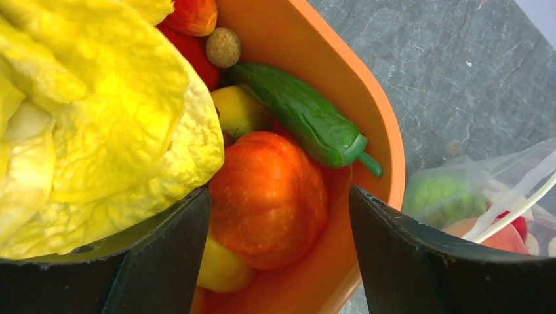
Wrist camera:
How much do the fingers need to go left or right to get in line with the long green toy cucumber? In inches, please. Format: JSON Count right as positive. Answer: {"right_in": 0.6}
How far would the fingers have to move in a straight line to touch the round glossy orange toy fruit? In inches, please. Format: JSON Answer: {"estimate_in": 0.2}
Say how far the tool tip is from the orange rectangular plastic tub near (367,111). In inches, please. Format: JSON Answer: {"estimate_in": 2.6}
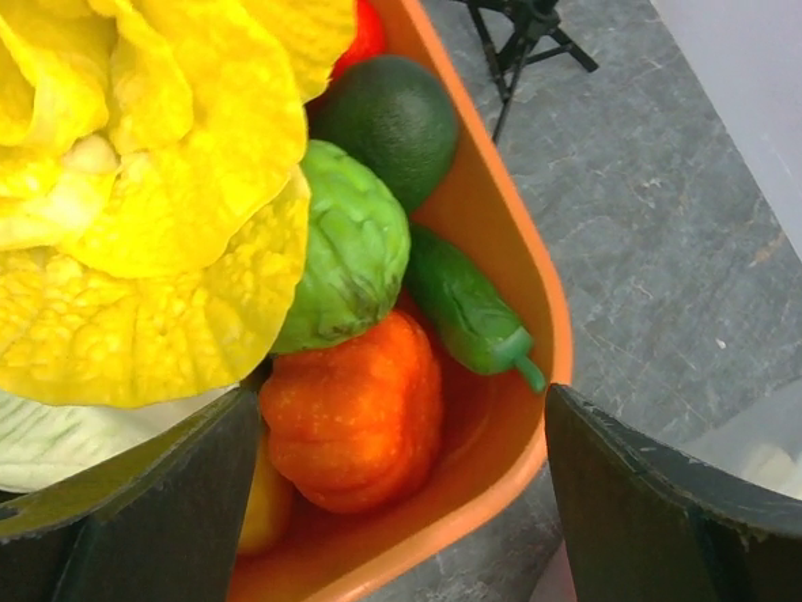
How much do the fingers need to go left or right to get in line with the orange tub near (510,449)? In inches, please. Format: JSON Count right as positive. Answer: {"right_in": 1.5}
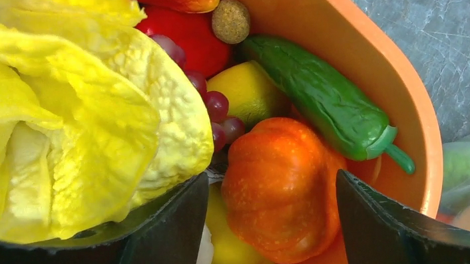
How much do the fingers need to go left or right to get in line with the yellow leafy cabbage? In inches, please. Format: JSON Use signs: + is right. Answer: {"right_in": -2.6}
